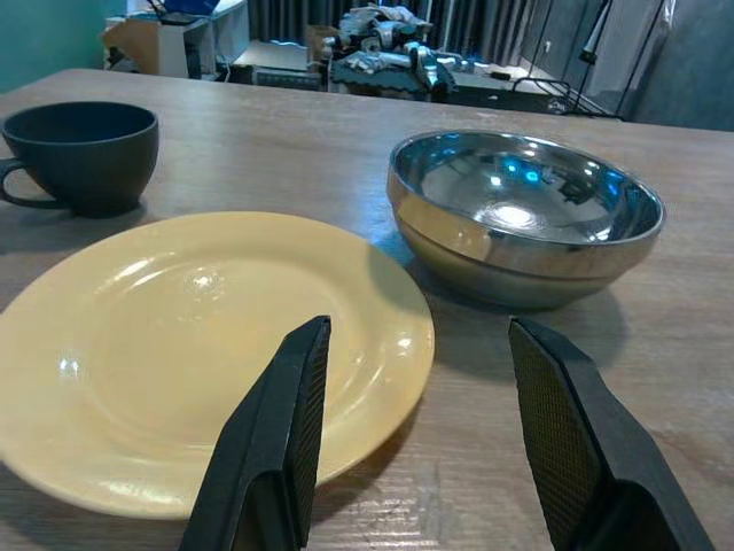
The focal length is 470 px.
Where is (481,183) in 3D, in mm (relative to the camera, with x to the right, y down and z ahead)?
(82, -62, 332)

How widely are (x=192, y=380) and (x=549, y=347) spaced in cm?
16.9

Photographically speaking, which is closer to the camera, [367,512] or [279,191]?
[367,512]

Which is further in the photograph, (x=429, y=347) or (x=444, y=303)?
(x=444, y=303)

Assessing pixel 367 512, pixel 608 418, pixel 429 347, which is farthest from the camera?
pixel 429 347

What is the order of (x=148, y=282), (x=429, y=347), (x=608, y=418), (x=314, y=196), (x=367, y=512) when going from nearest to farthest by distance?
(x=608, y=418) < (x=367, y=512) < (x=429, y=347) < (x=148, y=282) < (x=314, y=196)

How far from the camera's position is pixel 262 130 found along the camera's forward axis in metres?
0.505

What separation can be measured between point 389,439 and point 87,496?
0.352ft

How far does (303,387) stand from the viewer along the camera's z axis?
0.260 ft

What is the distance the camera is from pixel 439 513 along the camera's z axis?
16.7cm

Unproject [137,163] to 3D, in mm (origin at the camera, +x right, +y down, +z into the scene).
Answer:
(-153, -71, 310)

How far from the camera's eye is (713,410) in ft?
0.726

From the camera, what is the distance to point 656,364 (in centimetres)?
24.3

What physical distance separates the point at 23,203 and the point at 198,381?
203mm

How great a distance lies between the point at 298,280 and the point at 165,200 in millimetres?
147

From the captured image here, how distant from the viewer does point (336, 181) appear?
16.02 inches

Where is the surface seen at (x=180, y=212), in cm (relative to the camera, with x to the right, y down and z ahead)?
(-13.2, -4.0, 33.0)

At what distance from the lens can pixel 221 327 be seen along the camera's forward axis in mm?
238

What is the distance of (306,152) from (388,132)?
0.400ft

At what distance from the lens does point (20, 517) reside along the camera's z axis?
0.515ft

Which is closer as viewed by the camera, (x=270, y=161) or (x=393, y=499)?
(x=393, y=499)

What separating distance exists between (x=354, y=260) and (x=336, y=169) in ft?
0.612

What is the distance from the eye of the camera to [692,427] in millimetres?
211
